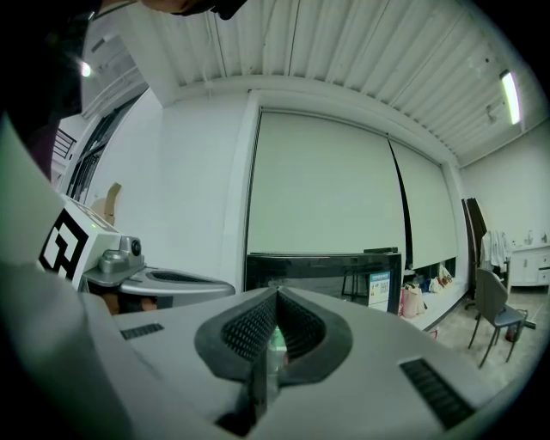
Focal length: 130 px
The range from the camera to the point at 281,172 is 1094 mm.
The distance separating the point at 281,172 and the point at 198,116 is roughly 1110 mm.
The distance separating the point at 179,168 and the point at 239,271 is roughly 1019 mm.
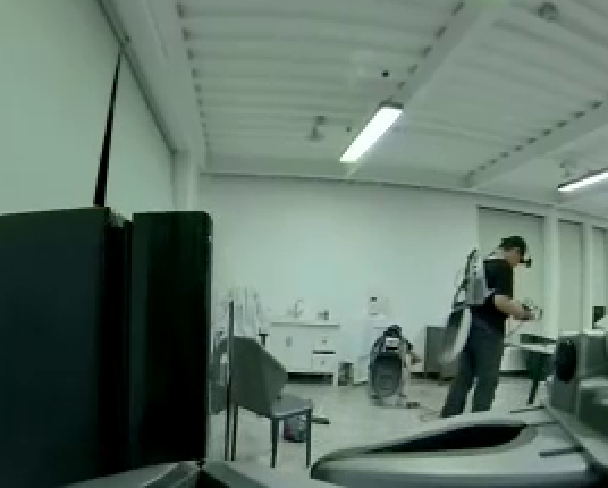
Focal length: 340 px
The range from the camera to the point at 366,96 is 3336 mm.
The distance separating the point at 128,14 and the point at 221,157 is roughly 2850 mm.
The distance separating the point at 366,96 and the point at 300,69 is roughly 765 mm.
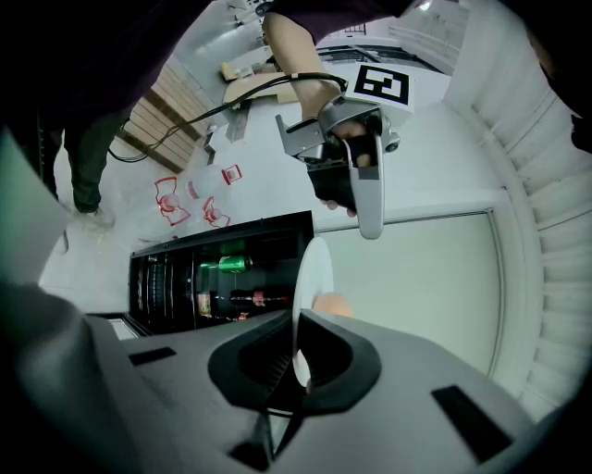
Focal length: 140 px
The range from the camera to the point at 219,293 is 602 mm.
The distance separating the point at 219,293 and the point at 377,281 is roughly 923 mm.
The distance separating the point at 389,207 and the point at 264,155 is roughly 1067 mm.
